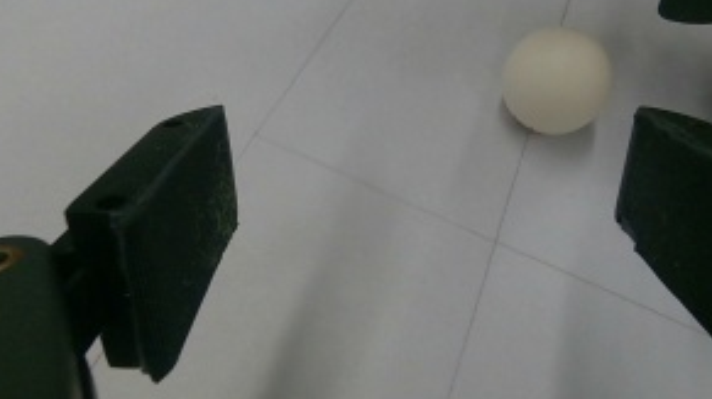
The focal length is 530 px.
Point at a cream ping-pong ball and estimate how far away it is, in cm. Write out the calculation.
Location: (556, 64)
Endpoints: (505, 80), (610, 80)
Size in the image = 610 − 505 = 105 px
True size ≈ 3.7 cm
Distance = focal length × true size ÷ size in the image = 530 × 3.7 ÷ 105 = 18.7 cm
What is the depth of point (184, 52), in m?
0.202
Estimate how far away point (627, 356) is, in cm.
16.8
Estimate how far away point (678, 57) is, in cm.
26.1
